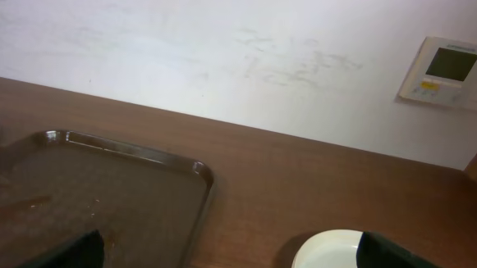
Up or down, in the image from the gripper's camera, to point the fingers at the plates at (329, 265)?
down
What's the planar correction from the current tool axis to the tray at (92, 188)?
0.187 metres to the left, then 0.131 metres down
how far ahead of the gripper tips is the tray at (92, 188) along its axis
0.230 metres
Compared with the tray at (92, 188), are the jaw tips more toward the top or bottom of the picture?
bottom
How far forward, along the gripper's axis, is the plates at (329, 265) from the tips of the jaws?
0.152 metres
